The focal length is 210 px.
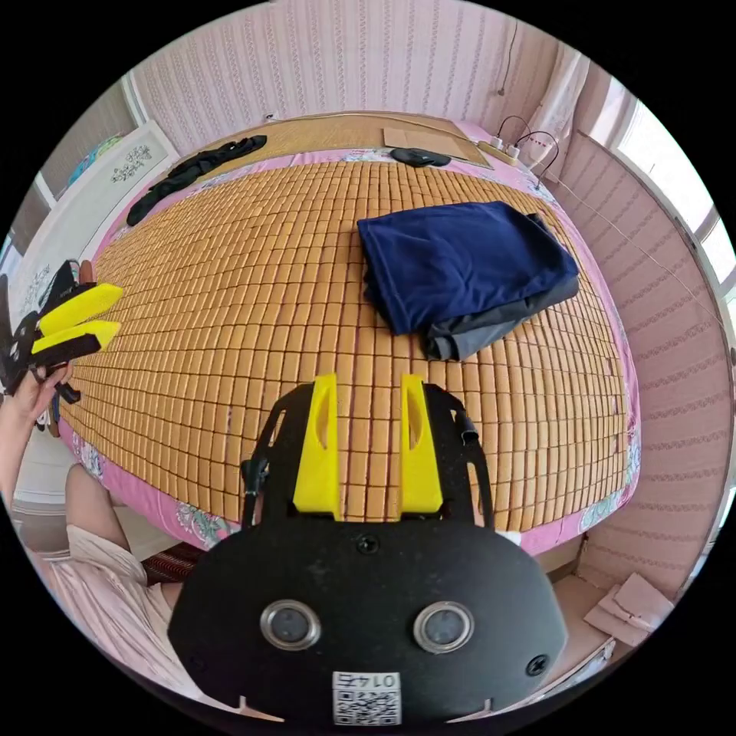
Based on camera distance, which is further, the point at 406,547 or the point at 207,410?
the point at 207,410

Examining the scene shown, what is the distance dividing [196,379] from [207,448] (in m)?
0.10

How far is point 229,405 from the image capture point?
0.837 ft

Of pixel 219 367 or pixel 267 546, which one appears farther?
pixel 219 367

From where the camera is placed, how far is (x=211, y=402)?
0.25 m

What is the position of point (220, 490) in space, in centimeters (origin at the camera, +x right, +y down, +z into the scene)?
(-20.3, 15.7, 22.7)

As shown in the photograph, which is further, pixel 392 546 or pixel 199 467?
pixel 199 467

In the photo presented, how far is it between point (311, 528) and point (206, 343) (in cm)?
34.2

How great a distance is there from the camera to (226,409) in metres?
0.25

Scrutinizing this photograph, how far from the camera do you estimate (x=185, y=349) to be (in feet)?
0.90

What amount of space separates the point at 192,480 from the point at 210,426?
8.9cm

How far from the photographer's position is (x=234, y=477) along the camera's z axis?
23.2cm

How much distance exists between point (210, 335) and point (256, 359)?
102mm

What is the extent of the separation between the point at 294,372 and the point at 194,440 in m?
0.18

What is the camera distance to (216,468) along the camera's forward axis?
23.1 centimetres

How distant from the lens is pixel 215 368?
26.6 centimetres

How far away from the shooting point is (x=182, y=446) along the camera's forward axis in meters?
0.23

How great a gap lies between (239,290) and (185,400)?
19.6cm

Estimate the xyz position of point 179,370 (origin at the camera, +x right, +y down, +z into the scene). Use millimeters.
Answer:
(-303, -7, 263)

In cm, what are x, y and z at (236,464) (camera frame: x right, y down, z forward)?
(-17.3, 11.6, 23.5)

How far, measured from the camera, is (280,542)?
42 mm
